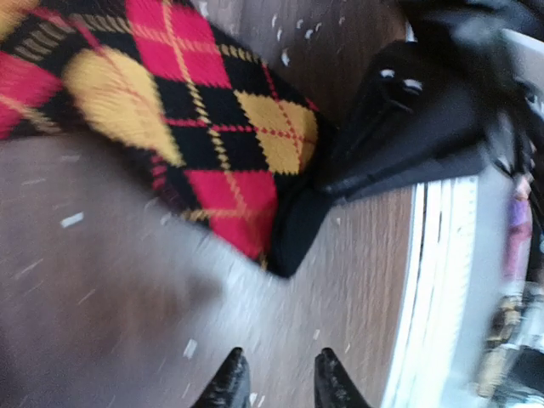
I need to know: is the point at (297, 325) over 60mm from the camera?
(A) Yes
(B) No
A

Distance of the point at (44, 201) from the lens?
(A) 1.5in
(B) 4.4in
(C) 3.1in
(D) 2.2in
C

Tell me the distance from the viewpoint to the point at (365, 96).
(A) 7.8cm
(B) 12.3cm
B

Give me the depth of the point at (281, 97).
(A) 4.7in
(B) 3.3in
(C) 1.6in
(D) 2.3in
A

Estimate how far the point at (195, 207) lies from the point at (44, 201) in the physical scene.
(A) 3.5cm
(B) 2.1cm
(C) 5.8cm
C

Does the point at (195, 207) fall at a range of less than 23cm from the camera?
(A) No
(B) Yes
B

